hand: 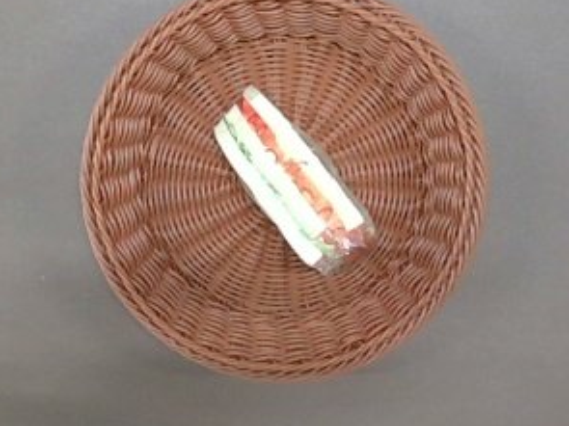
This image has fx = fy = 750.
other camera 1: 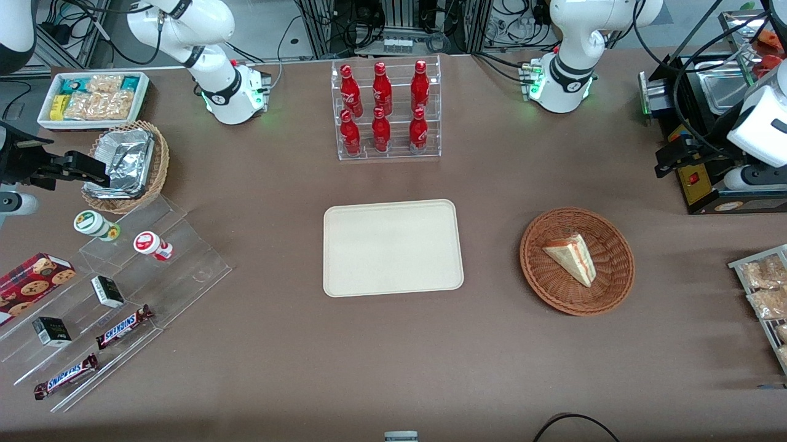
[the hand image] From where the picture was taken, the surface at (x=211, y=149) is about 22.8 inches away.
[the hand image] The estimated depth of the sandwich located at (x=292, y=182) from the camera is 19.6 inches.
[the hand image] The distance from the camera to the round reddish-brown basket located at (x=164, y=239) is 23.2 inches.
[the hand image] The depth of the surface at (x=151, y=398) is 24.5 inches.
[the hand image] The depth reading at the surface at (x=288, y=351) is 22.7 inches.
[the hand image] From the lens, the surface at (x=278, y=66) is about 22.5 inches away.
